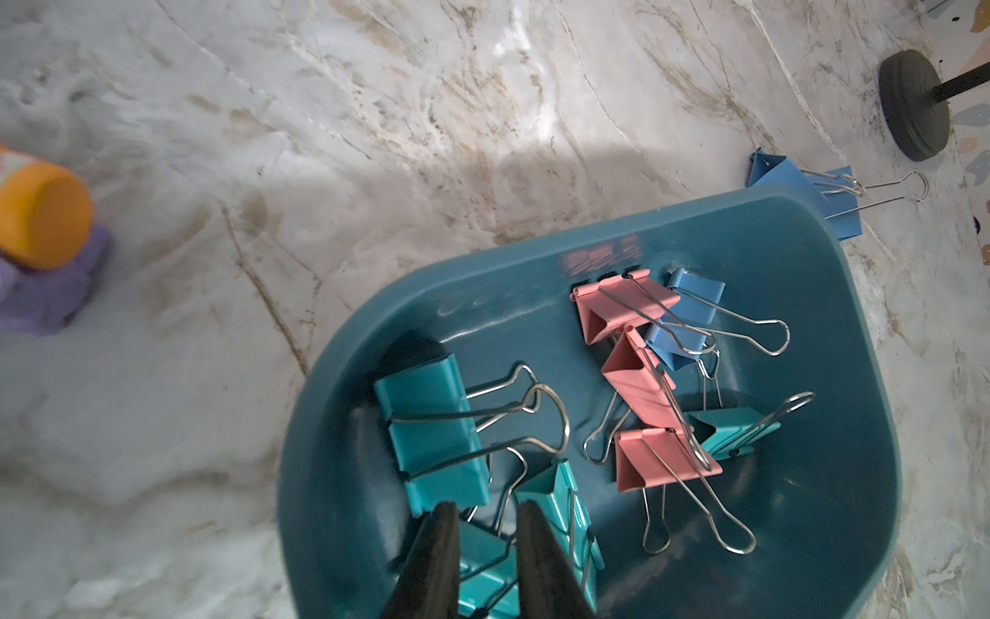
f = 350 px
Q1. State whether the dark teal storage box at (x=803, y=508) appears left or right of the gripper.
A1. Right.

Q2. Could you estimate how far the teal clip at (x=481, y=567) is from the fingertips of the gripper?
A2. 52 millimeters.

Q3. The dark teal storage box at (x=803, y=508): still ahead of the fingertips after they advance 100 millimeters in the direction they face? Yes or no?
A3. No.

